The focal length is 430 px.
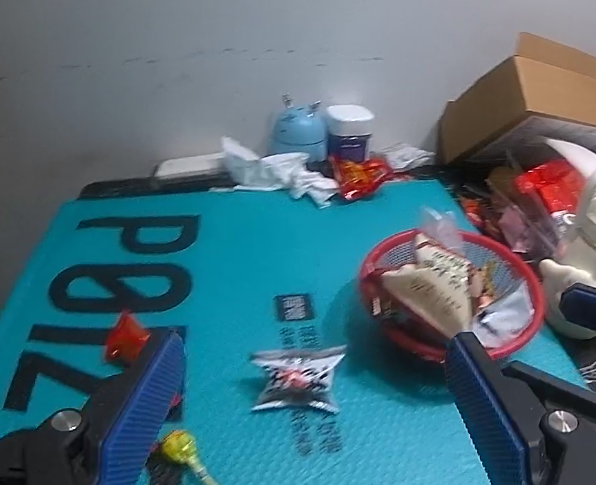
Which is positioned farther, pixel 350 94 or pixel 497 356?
pixel 350 94

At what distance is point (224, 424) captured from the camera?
320mm

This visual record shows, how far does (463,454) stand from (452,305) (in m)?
0.127

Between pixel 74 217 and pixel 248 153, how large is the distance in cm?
27.2

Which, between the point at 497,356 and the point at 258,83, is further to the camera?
the point at 258,83

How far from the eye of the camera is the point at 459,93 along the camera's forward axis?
675mm

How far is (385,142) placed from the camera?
711mm

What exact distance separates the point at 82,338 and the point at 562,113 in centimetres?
64.7

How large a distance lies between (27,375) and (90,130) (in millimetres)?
430

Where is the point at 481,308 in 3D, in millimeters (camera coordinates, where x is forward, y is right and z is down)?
(346, 161, 59)

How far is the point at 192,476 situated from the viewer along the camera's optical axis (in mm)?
280

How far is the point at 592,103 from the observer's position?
49.7 cm

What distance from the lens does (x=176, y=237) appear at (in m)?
0.521

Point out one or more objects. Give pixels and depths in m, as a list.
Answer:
- cardboard box [541, 101]: 0.475 m
- large pale snack bag [433, 287]: 0.306 m
- red wrapper [126, 336]: 0.351 m
- small silver snack packet [294, 376]: 0.322 m
- red basket [519, 329]: 0.323 m
- lollipop [188, 452]: 0.278 m

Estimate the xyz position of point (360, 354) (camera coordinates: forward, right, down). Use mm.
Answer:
(385, 58, 105)

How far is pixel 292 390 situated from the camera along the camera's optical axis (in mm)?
323

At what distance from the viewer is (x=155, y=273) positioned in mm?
466

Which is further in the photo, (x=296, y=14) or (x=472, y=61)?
(x=472, y=61)
